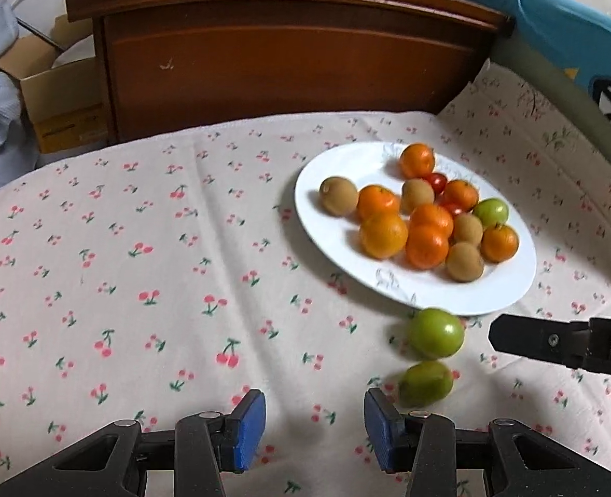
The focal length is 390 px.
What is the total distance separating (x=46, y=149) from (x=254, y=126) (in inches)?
13.49

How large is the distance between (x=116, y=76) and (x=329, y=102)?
23.9 centimetres

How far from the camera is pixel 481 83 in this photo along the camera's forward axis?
41.8 cm

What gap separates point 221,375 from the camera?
0.198 m

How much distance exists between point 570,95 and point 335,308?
1.133 feet

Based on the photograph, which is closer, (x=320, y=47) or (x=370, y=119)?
(x=320, y=47)

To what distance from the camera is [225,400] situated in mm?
188

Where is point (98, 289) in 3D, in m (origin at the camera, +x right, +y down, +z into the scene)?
(-0.137, 0.023, 0.229)

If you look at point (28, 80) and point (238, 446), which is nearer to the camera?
point (238, 446)

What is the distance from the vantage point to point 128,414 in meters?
0.174

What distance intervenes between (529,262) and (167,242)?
27.8cm

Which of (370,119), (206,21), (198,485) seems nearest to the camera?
(198,485)

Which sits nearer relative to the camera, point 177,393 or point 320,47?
point 177,393

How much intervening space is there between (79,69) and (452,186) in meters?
0.473

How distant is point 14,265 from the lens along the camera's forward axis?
0.770 ft

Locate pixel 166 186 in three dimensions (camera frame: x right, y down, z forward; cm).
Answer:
(-11.6, -5.4, 30.8)

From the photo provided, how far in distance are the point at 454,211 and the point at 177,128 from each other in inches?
11.85

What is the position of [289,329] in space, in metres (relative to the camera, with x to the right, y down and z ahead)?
(-0.010, 0.047, 0.224)

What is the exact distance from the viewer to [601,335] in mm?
107

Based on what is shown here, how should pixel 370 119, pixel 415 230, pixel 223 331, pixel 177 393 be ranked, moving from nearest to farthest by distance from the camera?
pixel 177 393 < pixel 223 331 < pixel 415 230 < pixel 370 119

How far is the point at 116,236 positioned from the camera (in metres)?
0.265

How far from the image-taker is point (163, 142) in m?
0.355

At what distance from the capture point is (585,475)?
5.3cm
